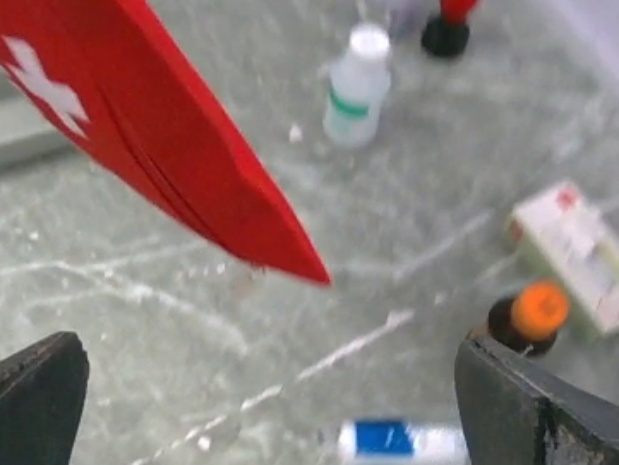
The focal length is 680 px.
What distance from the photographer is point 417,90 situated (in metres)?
0.595

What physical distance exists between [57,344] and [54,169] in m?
0.442

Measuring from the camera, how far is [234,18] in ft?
2.035

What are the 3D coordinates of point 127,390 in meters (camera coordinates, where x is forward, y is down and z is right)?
(0.458, 0.109, -0.126)

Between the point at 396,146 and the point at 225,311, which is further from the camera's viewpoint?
the point at 396,146

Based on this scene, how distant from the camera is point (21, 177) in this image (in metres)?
0.530

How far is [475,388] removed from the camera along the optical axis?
137 mm

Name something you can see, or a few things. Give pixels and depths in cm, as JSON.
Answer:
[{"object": "blue-and-white tube", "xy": [407, 445], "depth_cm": 42.2}, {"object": "pouch", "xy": [78, 66], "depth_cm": 18.8}]

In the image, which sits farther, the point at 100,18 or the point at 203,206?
the point at 203,206

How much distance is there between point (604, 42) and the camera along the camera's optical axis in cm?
62.7

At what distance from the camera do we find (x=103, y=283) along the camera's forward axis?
0.493 m

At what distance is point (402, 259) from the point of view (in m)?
0.518

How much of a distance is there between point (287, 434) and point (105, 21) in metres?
0.342

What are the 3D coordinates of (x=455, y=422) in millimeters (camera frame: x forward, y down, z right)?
(460, 131, 100)

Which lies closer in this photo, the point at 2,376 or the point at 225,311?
the point at 2,376

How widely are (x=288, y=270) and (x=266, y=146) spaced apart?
32.6 cm

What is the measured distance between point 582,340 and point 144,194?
37.8 centimetres

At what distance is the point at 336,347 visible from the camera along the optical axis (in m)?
0.482
